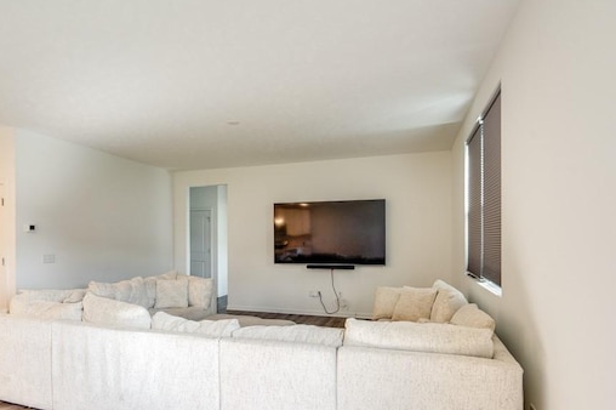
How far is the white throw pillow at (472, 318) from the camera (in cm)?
217.8
